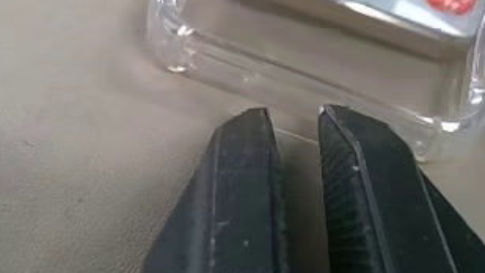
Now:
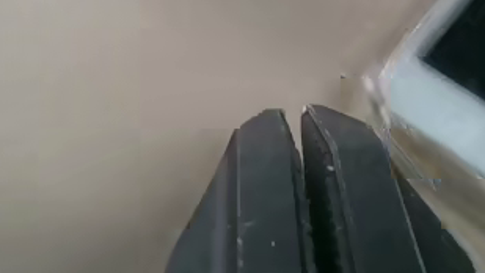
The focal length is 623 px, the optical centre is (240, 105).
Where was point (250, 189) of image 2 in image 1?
on the gripper
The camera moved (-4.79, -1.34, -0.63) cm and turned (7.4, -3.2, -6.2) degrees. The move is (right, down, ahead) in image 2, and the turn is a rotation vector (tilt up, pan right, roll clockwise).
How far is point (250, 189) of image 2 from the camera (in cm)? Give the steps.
Same point in image 1: it moves with the camera, so can't triangulate
Depth ≈ 7.0 cm
